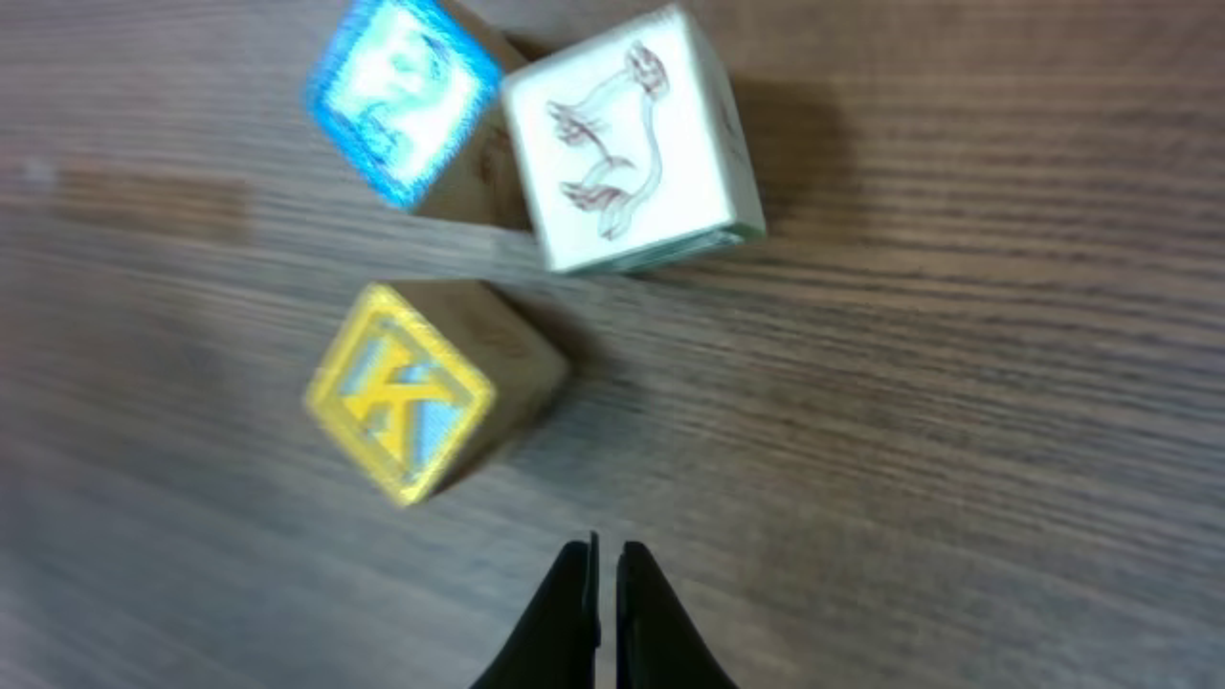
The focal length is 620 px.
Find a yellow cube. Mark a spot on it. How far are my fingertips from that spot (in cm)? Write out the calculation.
Where the fingertips would meet: pixel (605, 571), depth ≈ 9.5 cm
Yellow cube: pixel (441, 372), depth ≈ 10.2 cm
Ahead = object depth − fingertip depth = 10.2 − 9.5 = 0.7 cm
Right of the fingertips ≈ -2.7 cm
Down from the fingertips ≈ -3.0 cm
Distance = √(ahead² + right² + down²) = √(0.7² + (-2.7)² + (-3.0)²) = 4.1 cm
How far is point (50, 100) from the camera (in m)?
0.179
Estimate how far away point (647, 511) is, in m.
0.124
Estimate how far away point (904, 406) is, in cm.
10.5
